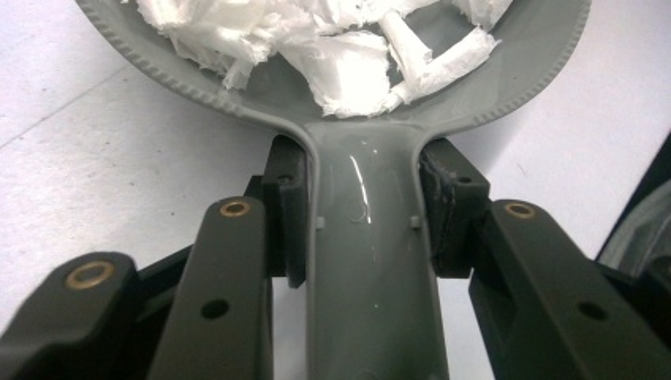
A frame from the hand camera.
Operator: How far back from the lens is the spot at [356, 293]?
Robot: The range from the camera to the spot at [356, 293] is 8.3 centimeters.
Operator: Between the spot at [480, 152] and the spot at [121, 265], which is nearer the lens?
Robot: Between the spot at [121, 265] and the spot at [480, 152], the one closer to the camera is the spot at [121, 265].
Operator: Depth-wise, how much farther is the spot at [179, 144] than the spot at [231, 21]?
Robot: Along the viewing axis, the spot at [179, 144] lies beyond the spot at [231, 21] by 2.9 centimeters.
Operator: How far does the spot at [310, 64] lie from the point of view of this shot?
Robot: The spot at [310, 64] lies at roughly 11.5 centimeters from the camera.
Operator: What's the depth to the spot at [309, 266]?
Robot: The spot at [309, 266] sits 8.5 centimeters from the camera.
